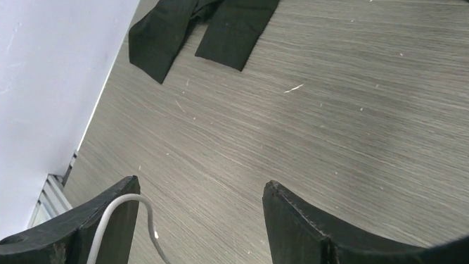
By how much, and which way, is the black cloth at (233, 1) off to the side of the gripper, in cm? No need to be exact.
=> right by 4 centimetres
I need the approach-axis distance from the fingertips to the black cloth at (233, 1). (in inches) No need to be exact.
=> 14 inches
